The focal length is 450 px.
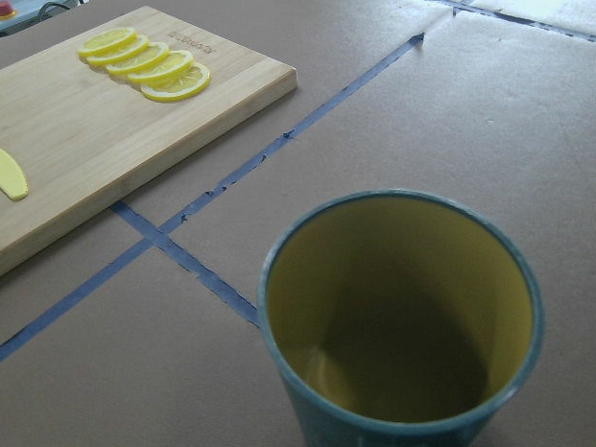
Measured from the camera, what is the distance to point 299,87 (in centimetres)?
38.6

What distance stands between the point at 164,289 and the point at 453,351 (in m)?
0.159

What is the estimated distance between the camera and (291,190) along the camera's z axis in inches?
11.90

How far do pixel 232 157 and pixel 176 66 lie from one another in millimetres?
111

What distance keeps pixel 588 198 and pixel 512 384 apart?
0.692 ft

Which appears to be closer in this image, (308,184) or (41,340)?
(41,340)

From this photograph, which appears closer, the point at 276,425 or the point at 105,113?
the point at 276,425

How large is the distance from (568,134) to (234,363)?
0.901 ft

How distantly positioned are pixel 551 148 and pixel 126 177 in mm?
292

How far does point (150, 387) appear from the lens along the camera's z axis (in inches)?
8.59

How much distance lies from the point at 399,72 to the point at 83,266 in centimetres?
29.3

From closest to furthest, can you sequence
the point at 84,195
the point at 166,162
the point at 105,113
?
the point at 84,195, the point at 166,162, the point at 105,113

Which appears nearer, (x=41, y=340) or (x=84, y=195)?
(x=41, y=340)

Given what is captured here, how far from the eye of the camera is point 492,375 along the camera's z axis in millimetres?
166

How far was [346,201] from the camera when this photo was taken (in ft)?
0.522

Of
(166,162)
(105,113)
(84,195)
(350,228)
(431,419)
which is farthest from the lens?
(105,113)

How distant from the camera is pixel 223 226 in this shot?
28.6cm

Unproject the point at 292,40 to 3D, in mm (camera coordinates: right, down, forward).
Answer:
(-6, -181, 443)

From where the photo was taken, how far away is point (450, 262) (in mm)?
168

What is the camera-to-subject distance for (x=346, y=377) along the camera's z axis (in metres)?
0.210

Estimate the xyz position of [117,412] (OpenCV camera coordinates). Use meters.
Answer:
(-0.086, 0.090, 0.211)

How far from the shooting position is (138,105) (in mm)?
361

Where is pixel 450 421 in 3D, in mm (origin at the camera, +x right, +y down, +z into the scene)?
(37, 48, 107)
